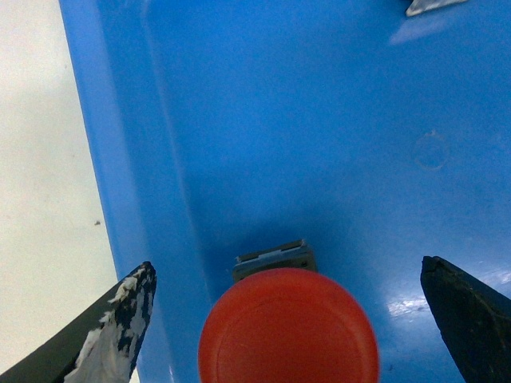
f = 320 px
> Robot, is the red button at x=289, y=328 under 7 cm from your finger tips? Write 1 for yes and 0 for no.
1
